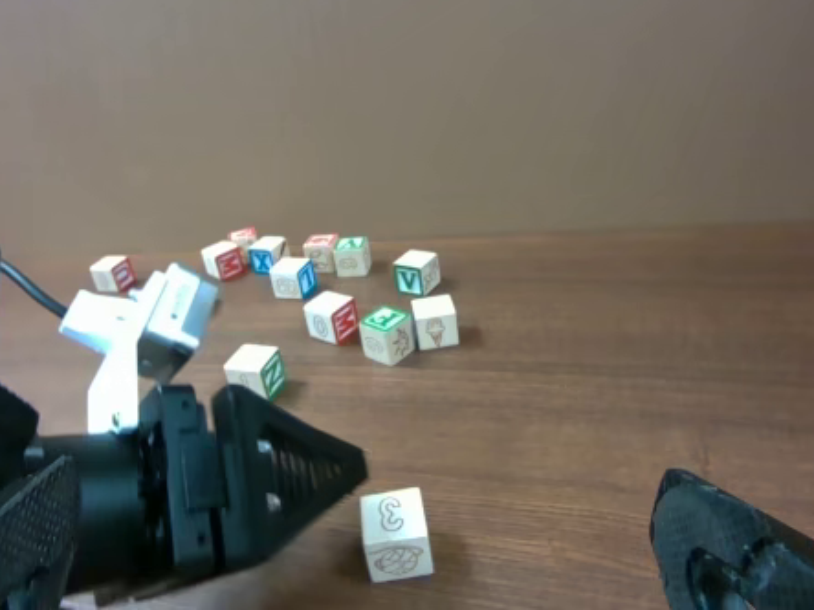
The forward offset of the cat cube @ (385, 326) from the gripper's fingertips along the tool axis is 307 mm.
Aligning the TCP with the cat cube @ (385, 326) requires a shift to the right.
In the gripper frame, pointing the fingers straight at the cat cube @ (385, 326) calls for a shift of 12 mm right and 140 mm down.
